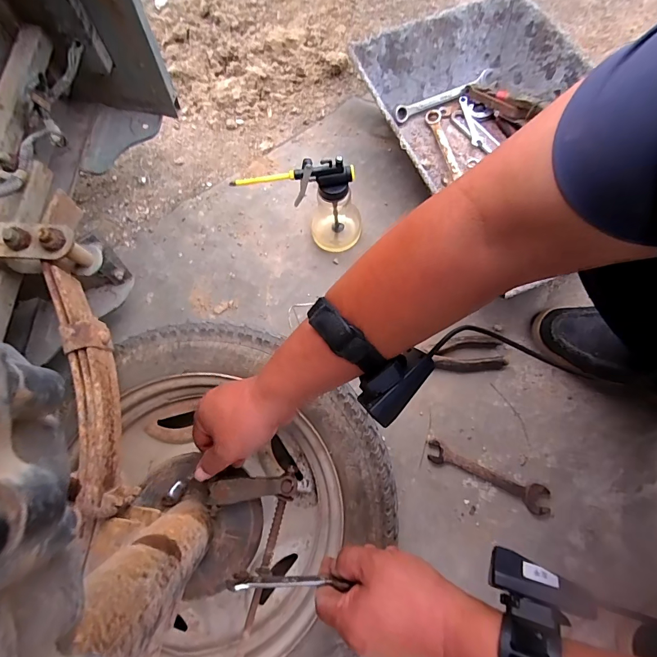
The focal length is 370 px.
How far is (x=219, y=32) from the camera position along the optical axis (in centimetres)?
75.2

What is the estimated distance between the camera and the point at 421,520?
48.1cm

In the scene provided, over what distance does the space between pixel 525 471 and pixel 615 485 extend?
0.11m

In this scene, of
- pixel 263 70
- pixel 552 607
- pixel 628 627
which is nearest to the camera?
pixel 552 607

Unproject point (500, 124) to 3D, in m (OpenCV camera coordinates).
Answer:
(0.293, -0.349, 0.638)

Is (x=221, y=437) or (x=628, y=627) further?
(x=628, y=627)

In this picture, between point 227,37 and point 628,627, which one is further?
point 227,37

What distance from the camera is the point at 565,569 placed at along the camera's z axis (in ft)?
1.50

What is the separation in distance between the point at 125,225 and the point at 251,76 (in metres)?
0.37

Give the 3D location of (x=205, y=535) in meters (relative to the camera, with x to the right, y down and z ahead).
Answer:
(-0.112, 0.188, 0.341)

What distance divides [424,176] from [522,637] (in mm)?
483

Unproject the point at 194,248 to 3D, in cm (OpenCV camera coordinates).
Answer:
(-21.3, -12.7, 59.6)

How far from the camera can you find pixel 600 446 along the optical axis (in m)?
0.50

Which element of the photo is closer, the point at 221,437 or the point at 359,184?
the point at 221,437

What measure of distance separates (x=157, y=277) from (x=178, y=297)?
0.151 ft

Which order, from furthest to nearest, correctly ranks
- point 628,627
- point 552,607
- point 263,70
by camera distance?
point 263,70 > point 628,627 > point 552,607

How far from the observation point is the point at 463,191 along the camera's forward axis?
0.22 meters

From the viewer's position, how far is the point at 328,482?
42.8 cm

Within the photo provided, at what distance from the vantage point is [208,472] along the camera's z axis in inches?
14.53

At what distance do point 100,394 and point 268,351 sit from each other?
171mm

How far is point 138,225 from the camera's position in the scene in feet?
2.06

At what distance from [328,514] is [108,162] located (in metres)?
0.58

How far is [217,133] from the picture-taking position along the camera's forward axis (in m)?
0.69
